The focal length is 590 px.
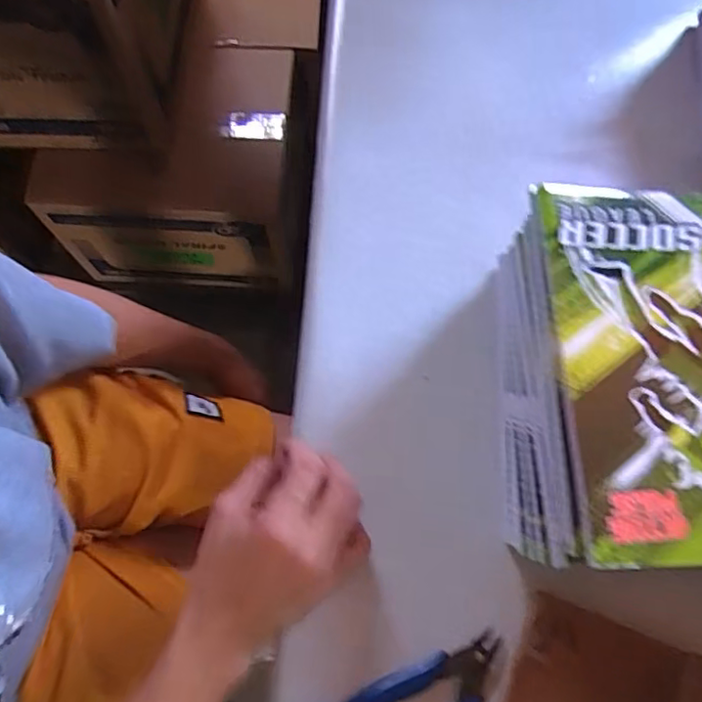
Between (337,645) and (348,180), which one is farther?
(348,180)

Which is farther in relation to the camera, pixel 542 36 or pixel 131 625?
pixel 542 36

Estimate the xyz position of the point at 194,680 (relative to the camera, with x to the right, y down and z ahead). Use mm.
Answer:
(-85, 178, 321)

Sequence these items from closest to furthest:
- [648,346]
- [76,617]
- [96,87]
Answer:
[648,346]
[76,617]
[96,87]

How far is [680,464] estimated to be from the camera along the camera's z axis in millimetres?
286

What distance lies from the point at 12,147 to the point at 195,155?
0.907 ft

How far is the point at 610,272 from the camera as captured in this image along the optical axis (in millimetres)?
320

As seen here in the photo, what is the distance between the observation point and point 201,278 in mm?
1144

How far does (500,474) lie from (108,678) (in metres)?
0.341

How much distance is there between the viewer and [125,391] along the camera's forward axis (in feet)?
1.696

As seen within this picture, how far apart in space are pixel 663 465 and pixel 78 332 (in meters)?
0.340

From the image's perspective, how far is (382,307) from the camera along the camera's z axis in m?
0.434

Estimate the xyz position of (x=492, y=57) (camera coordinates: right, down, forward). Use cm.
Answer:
(12.4, -25.8, 52.3)

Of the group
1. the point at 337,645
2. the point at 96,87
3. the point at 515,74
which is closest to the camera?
the point at 337,645

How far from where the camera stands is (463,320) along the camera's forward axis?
16.79 inches

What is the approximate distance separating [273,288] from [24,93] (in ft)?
1.683

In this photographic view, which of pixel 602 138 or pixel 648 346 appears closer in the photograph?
pixel 648 346

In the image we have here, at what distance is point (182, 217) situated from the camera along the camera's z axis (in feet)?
3.103

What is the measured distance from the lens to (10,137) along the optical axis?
0.915 m

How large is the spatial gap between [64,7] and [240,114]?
0.327 metres

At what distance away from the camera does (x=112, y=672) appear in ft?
1.515

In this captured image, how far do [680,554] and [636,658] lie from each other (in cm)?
10.3

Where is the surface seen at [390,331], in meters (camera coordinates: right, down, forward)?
(0.028, -0.014, 0.428)
